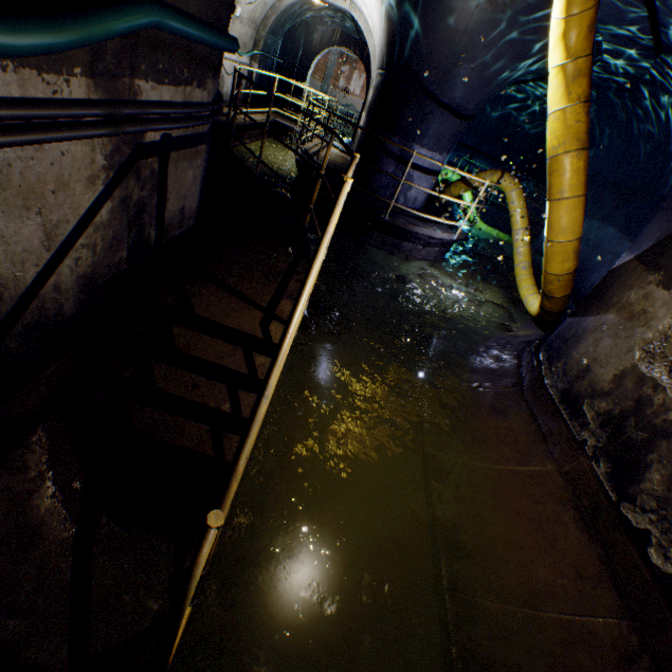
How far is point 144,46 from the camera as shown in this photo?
200cm

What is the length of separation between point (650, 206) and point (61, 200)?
32.9ft

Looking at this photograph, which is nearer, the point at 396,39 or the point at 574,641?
the point at 574,641

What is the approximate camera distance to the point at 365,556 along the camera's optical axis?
2608 millimetres

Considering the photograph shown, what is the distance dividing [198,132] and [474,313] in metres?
5.63

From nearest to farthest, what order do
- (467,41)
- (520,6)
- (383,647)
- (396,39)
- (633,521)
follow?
(383,647), (633,521), (520,6), (467,41), (396,39)

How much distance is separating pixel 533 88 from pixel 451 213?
5.31 m

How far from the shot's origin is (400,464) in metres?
3.41

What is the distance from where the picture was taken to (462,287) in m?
7.60

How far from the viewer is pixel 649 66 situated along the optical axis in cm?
579

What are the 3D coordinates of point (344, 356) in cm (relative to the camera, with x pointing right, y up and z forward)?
(11, -27, 447)

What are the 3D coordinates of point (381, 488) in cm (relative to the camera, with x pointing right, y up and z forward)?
(42, -141, 312)

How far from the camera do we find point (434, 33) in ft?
19.9

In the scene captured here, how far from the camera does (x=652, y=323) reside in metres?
3.22

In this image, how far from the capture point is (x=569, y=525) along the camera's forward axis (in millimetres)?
2995

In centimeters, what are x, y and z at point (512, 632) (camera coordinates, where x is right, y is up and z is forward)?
(125, -210, 239)

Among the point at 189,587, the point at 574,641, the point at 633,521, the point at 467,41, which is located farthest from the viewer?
the point at 467,41

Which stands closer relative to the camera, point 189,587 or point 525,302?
point 189,587

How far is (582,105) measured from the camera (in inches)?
152

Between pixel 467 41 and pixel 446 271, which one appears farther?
pixel 446 271

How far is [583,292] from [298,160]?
24.7 ft

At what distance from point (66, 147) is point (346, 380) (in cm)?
319

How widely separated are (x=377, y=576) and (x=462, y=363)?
10.7 ft
